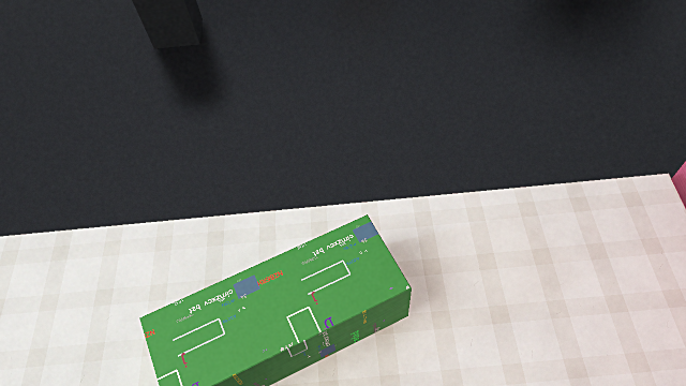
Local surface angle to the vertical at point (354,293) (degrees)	90
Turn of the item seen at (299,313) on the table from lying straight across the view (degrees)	26
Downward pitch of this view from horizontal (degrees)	57
